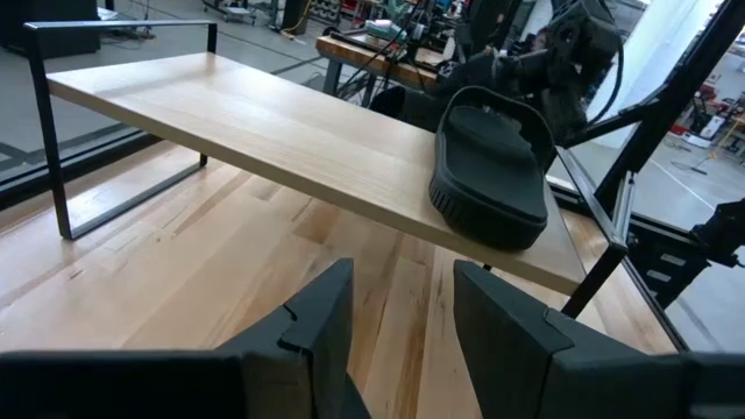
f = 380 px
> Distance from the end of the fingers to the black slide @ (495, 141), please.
Something like 242 millimeters.
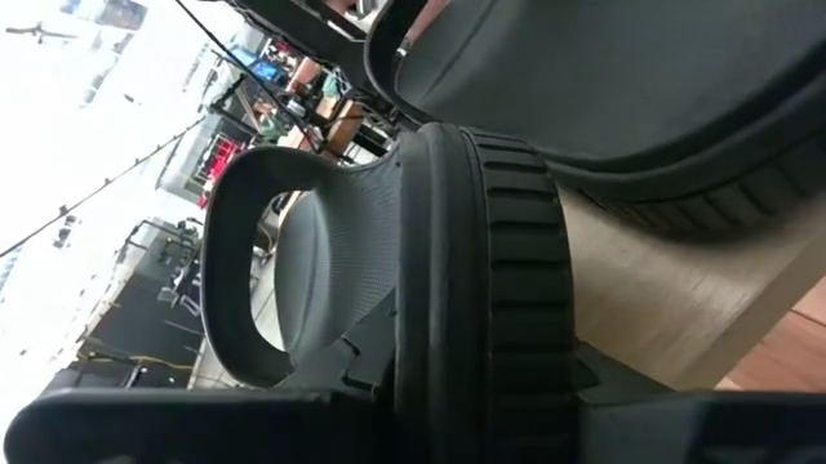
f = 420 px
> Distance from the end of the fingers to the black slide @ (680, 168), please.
Something like 60 millimeters.
